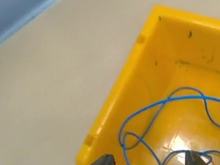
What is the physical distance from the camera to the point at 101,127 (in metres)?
0.231

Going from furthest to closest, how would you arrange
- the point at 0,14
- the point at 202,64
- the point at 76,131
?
the point at 0,14, the point at 76,131, the point at 202,64

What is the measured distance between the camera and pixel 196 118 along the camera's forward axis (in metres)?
0.283

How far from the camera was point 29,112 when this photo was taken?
1.180 ft

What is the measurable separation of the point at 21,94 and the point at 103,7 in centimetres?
13.7

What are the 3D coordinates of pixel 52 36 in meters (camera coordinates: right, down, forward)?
(-0.067, -0.054, 0.398)

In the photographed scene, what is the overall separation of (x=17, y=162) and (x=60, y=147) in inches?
2.00

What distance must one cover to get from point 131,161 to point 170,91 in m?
0.078

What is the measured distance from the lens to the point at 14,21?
46.8 cm

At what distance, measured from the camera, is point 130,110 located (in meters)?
0.255

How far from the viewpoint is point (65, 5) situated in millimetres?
413

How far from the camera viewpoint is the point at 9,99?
1.240ft

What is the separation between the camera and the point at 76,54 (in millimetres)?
371

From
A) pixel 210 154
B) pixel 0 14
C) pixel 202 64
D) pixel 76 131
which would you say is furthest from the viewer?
pixel 0 14

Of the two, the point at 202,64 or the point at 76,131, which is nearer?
the point at 202,64

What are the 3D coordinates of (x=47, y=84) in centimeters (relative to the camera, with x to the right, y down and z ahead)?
(-6.8, 0.3, 36.8)

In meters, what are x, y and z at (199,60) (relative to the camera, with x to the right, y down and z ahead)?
(0.083, -0.021, 0.288)

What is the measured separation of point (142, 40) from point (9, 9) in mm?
266

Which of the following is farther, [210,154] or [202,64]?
[202,64]

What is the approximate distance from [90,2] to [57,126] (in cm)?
15.7

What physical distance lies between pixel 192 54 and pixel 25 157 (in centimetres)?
19.9

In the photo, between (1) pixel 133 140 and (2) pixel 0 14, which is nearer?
(1) pixel 133 140

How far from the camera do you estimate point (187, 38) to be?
26.2cm
